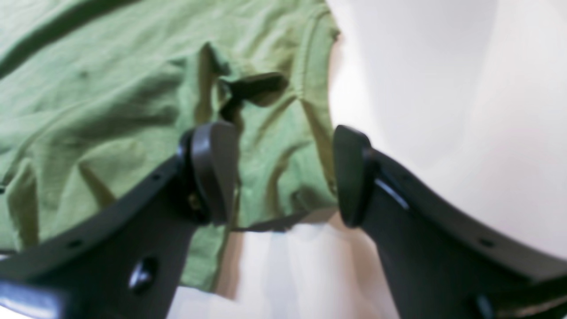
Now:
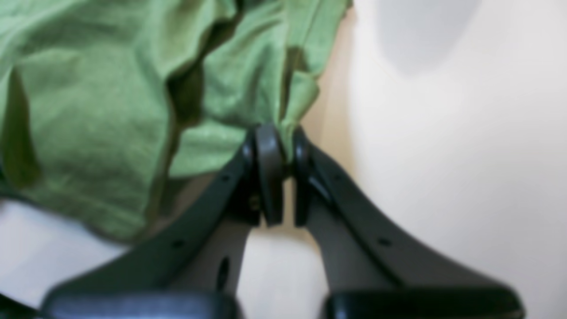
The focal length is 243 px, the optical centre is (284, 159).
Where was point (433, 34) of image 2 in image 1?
[442, 120]
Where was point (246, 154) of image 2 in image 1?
on the gripper
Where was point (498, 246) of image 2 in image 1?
out of view
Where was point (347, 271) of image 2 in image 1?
on the gripper
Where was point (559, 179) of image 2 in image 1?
out of view
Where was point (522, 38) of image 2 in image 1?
[541, 93]
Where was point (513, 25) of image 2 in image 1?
[527, 83]
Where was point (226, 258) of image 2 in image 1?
on the gripper
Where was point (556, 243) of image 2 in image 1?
out of view
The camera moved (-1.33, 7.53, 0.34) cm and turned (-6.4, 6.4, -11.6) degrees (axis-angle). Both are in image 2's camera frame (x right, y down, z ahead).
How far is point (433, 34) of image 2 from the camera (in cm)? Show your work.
In image 1: (442, 120)
Lens distortion: small
With the camera's turn undone = (442, 120) rotated by (6.4, -6.4, 11.6) degrees = (415, 124)
Parallax in y = 124 - 34 = 90 px
Pixels from centre = 124 - 159 = -35 px
Depth = (focal length × move down - pixels from centre × move ahead) / parallax = (243 × 7.53 - (-35) × 0.34) / 90 = (1829.79 - (-11.9)) / 90 = 1841.69 / 90 = 20.5 cm
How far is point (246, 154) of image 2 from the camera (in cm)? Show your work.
In image 1: it moves with the camera, so can't triangulate
Depth by eye ≈ 9.6 cm
